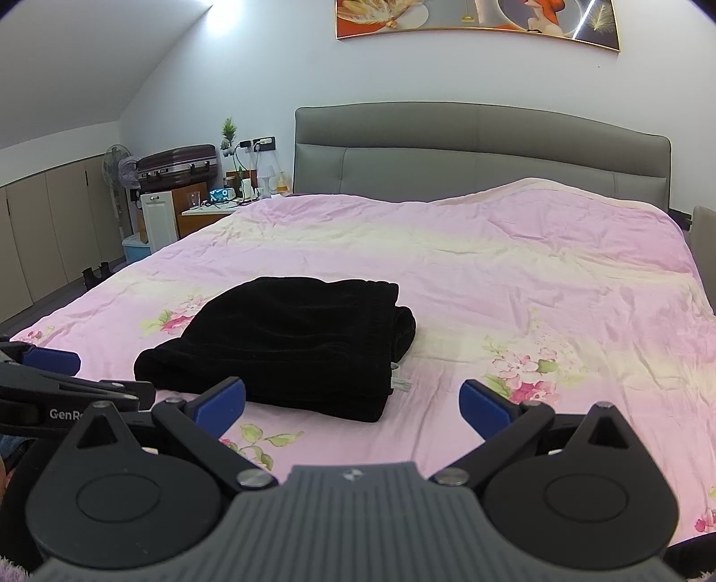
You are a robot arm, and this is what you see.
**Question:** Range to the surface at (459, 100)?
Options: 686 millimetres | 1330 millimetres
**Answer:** 1330 millimetres

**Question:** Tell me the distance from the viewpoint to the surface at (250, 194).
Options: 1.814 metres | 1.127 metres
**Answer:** 1.814 metres

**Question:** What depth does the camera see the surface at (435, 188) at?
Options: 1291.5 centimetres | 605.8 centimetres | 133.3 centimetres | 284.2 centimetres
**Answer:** 133.3 centimetres

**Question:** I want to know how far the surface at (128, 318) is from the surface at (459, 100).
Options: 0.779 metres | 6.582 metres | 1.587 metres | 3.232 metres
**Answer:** 1.587 metres

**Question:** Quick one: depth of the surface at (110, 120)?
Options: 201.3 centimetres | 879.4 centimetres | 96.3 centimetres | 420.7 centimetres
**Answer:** 201.3 centimetres

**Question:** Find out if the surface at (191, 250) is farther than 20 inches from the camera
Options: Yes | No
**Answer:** Yes

